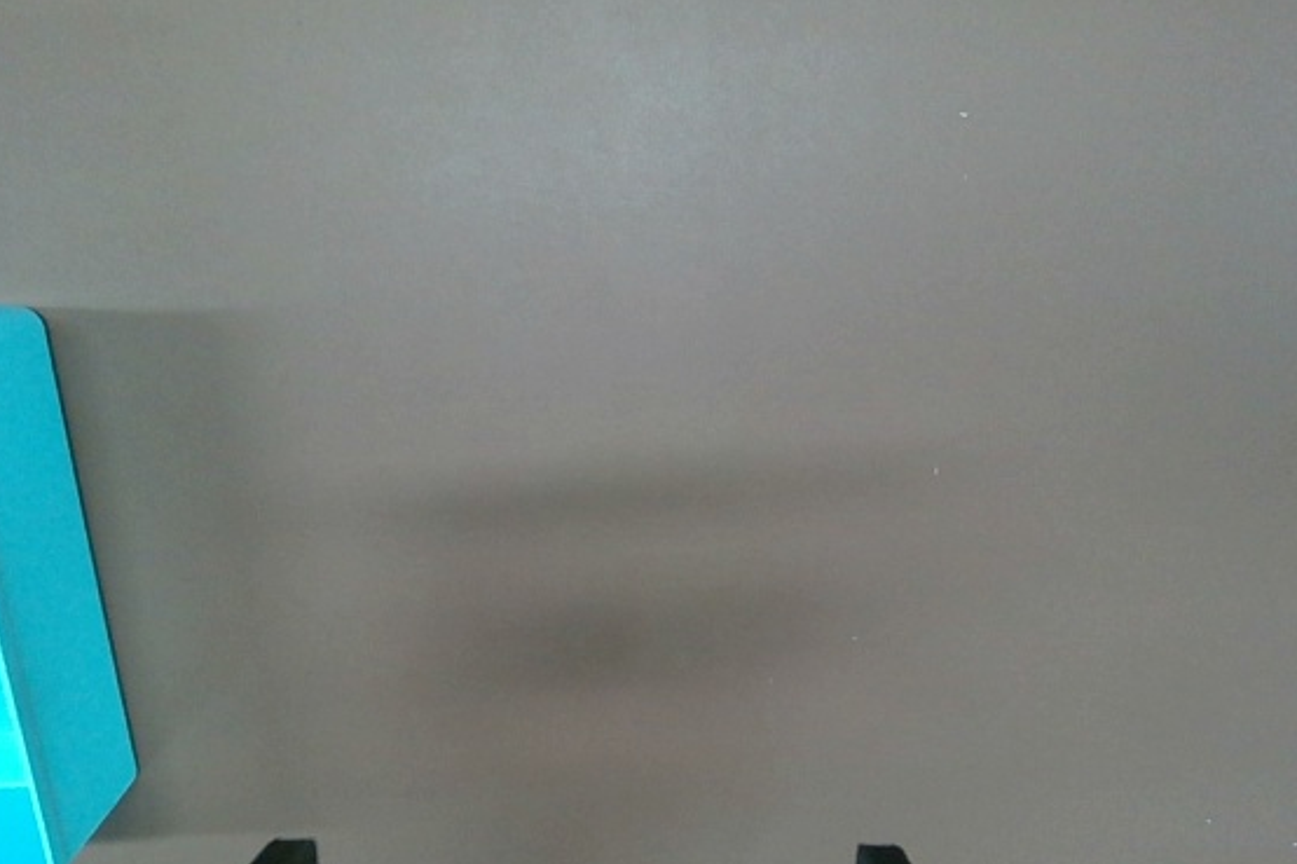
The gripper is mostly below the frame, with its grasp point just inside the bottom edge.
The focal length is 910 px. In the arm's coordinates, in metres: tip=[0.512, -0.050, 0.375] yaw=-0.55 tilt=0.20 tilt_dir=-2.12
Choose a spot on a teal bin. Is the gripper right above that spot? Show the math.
Teal bin: at (24, 727)
Where the gripper would land: (630, 437)
Gap right in the image: about -0.314 m
Gap up in the image: about -0.125 m
Image right, in the arm's axes = (cos(yaw), sin(yaw)) = (cos(-0.55), sin(-0.55)) = (0.853, -0.523)
Image up, in the arm's axes = (-sin(yaw), cos(yaw)) = (0.523, 0.853)
Move = gap right * image right + gap up * image up = -0.314 * (0.853, -0.523) + (-0.125) * (0.523, 0.853) = (-0.333, 0.058) m
Target = tip + move = (0.512, -0.050) + (-0.333, 0.058) = (0.179, 0.008) m
Distance to move = sqrt((-0.333)^2 + 0.058^2) = 0.338 m
Lined up (within 0.02 m)? 0.338 >= 0.02, so no
